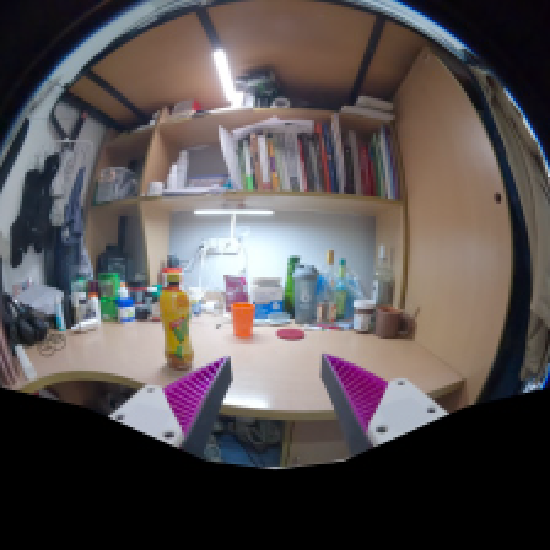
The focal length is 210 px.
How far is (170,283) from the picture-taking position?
0.404 metres

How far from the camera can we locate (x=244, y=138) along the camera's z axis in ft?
2.326

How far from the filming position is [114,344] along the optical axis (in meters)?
0.433

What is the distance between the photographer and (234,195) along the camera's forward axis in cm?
68.0

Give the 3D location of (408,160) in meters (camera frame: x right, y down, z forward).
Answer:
(0.488, -0.416, 0.591)

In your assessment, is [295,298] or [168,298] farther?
[295,298]

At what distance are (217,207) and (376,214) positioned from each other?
703mm

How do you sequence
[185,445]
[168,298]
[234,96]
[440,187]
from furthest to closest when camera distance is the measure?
[234,96] → [440,187] → [168,298] → [185,445]

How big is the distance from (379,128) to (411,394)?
96.6 centimetres

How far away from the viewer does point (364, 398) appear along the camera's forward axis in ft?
0.284

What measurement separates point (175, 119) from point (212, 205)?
1.457ft

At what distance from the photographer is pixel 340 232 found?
1.064 meters

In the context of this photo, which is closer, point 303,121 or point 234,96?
point 303,121

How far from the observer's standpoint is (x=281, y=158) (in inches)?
27.76

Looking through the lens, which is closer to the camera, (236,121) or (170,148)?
(236,121)

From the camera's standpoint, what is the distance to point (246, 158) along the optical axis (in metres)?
0.718

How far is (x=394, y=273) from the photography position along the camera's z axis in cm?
74.2

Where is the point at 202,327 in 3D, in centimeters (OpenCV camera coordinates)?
(-25.5, 18.6, 69.6)

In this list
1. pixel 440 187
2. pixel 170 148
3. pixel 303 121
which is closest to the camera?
pixel 440 187

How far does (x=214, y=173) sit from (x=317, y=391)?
108.3cm

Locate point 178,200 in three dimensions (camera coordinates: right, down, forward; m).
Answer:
(-0.367, -0.275, 0.709)

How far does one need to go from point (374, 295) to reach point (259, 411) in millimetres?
630

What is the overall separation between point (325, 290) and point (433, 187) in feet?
1.737
